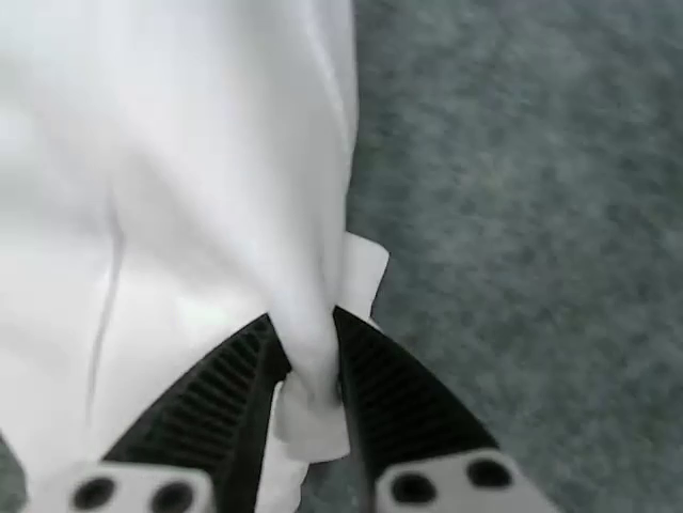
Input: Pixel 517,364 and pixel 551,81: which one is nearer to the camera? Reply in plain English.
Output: Of pixel 517,364 and pixel 551,81, nearest the camera position is pixel 551,81.
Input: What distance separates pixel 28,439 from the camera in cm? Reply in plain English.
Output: The camera is separated from pixel 28,439 by 16.0 centimetres.
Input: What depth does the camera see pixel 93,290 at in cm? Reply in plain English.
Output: The range from the camera to pixel 93,290 is 15.3 centimetres.
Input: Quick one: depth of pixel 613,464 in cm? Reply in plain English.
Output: In this image, the depth of pixel 613,464 is roughly 17.5 centimetres.
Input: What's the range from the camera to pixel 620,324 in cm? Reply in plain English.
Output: Pixel 620,324 is at a depth of 16.0 centimetres.
